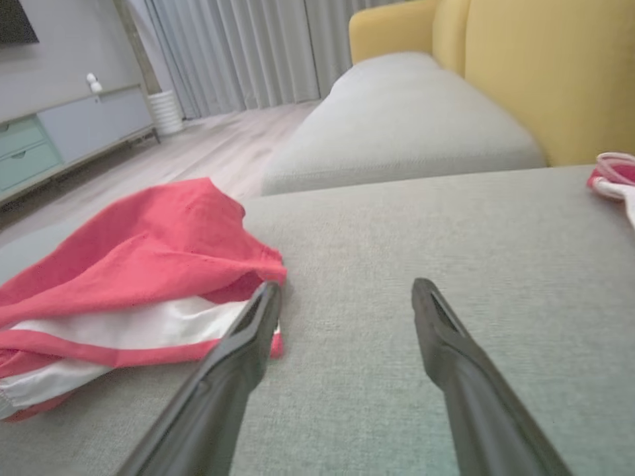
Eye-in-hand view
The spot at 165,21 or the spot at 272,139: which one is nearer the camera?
The spot at 272,139
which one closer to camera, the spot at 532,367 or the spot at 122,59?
The spot at 532,367
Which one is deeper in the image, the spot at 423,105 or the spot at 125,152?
The spot at 125,152
